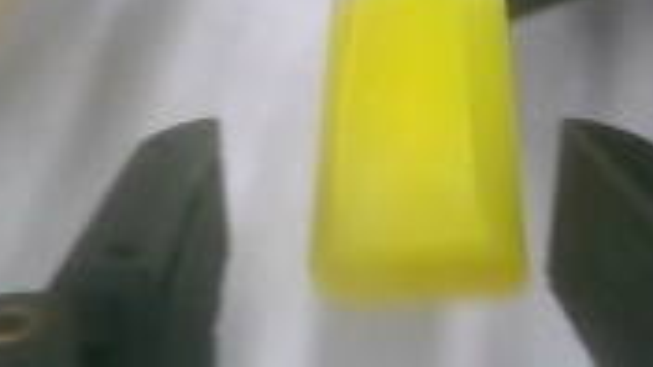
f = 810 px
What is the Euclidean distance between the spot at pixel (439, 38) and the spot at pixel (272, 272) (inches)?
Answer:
2.9
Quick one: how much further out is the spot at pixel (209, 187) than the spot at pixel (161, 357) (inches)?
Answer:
1.0
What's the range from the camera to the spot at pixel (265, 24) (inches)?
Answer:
6.6
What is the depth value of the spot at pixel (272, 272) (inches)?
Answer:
6.1
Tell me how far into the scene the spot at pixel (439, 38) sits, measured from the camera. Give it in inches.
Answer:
3.6
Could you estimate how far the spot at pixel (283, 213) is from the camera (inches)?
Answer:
6.2
